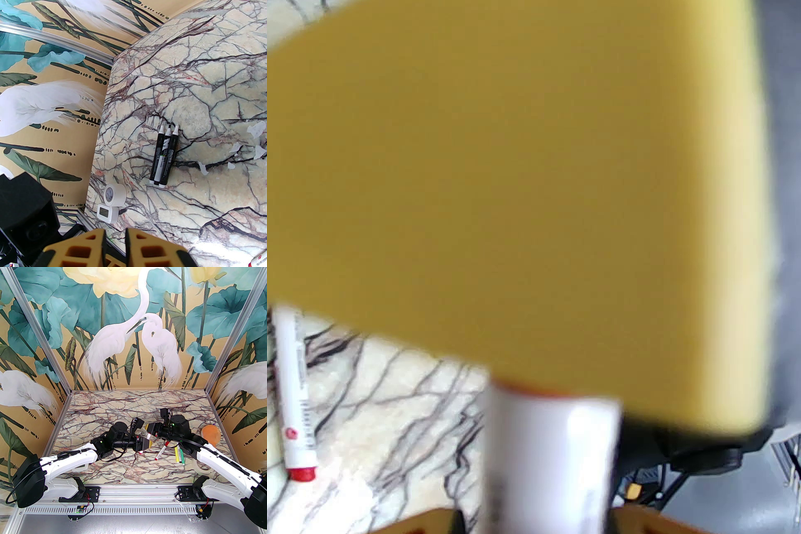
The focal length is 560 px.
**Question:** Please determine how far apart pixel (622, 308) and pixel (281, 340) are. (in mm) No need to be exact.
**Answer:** 260 millimeters

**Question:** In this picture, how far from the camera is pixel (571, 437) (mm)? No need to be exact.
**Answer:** 75 millimeters

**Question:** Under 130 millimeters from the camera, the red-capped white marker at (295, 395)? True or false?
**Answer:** false

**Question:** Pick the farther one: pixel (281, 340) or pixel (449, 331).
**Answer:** pixel (281, 340)

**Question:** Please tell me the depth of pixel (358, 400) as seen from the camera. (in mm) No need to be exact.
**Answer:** 288 millimeters

